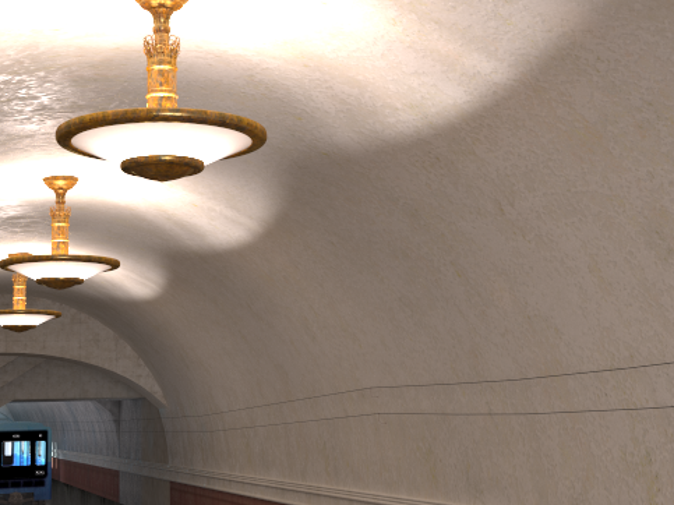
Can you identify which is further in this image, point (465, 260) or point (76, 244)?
point (76, 244)

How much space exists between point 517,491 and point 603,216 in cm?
284

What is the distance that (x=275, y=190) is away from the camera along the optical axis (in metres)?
9.45

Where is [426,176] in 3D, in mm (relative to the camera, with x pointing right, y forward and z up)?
(551, 7634, 470)

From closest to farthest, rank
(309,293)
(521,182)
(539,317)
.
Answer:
(521,182), (539,317), (309,293)

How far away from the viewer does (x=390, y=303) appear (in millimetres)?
9686

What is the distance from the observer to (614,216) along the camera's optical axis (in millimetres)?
6386

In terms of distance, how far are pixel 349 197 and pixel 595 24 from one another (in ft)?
12.0

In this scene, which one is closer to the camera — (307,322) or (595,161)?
(595,161)

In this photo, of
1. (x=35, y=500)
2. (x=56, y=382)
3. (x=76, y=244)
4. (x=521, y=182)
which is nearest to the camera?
(x=521, y=182)

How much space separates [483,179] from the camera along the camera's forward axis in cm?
716

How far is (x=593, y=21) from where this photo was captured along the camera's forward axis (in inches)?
207

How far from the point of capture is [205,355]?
16.1 m

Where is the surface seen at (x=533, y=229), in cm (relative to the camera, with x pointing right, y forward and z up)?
(114, 714, 13)

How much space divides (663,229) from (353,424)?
6.04 m

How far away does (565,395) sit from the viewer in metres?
7.75

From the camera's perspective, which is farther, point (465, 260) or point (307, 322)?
point (307, 322)

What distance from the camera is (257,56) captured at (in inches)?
275

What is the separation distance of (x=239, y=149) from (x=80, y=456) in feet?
92.3

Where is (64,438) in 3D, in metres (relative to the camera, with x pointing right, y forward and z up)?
(-7.95, 36.27, -5.44)

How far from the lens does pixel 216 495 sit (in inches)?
689

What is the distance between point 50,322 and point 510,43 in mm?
15132

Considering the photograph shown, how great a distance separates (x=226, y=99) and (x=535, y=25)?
112 inches
